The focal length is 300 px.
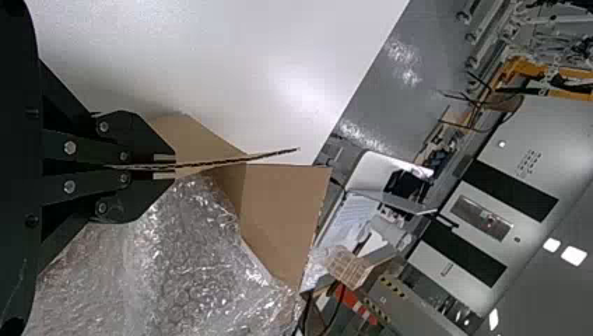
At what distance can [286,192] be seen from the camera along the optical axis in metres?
0.29

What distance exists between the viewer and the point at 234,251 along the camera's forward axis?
0.838ft

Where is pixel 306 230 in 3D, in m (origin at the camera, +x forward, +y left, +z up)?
(0.310, -0.010, -0.065)

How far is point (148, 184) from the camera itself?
0.525ft

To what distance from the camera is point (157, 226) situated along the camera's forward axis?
0.23m

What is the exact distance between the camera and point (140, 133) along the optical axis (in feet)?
0.52

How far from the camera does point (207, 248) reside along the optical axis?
0.25m

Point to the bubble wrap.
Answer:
(189, 258)

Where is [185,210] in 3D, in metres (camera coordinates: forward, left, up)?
(0.246, 0.091, -0.036)

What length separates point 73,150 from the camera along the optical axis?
0.12m

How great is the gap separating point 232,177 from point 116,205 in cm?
12.7

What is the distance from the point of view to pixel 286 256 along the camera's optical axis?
31.4 centimetres

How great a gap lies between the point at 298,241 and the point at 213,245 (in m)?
0.10
